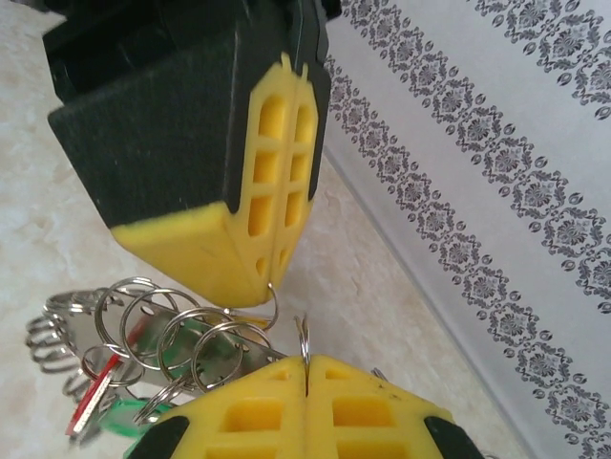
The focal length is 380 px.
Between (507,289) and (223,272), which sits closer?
(223,272)

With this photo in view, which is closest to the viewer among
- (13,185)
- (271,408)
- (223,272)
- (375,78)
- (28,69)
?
(271,408)

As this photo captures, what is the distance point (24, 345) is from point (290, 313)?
0.24 meters

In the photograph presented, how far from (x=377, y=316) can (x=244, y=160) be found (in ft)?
1.44

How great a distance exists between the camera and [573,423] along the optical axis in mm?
470

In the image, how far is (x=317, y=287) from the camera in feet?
1.51

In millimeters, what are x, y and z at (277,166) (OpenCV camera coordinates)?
(-7, -17, 93)

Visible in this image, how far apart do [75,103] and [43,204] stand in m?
0.31

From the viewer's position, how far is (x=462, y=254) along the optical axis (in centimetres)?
55.6

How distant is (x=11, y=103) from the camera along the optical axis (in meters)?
0.39

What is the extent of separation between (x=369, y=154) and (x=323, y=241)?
0.22 metres

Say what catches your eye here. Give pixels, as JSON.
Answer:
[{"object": "red tag", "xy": [89, 409]}, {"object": "green tag", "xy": [122, 421]}]

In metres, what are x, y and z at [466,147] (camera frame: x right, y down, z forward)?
(0.232, -0.124, 0.539)

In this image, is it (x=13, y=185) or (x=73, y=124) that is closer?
(x=73, y=124)

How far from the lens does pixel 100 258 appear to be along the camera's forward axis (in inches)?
13.35

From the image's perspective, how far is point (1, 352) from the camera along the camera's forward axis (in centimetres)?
26.0

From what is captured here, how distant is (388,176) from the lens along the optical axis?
0.64 meters

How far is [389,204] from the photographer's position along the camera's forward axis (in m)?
0.64
